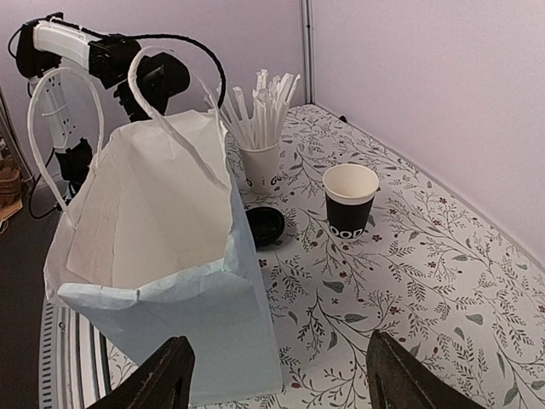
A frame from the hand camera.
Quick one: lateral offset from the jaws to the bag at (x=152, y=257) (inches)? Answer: Left by 5.6 in
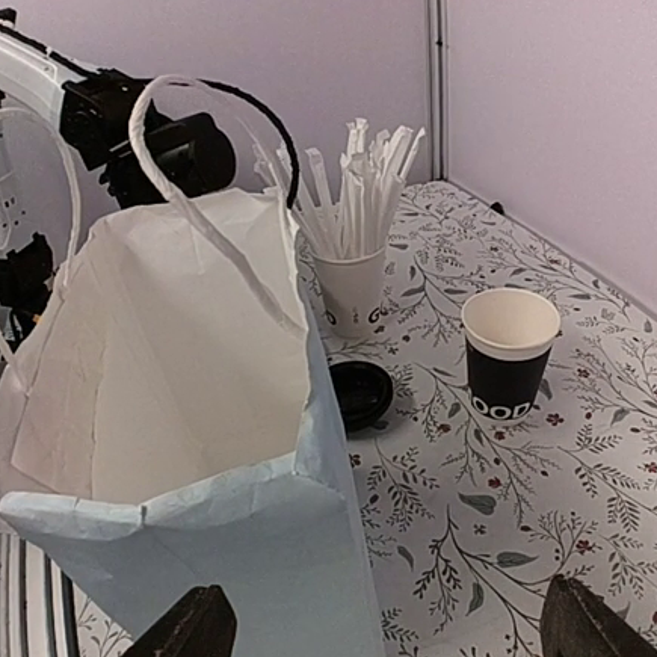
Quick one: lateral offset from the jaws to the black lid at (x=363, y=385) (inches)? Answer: Left by 0.5 in
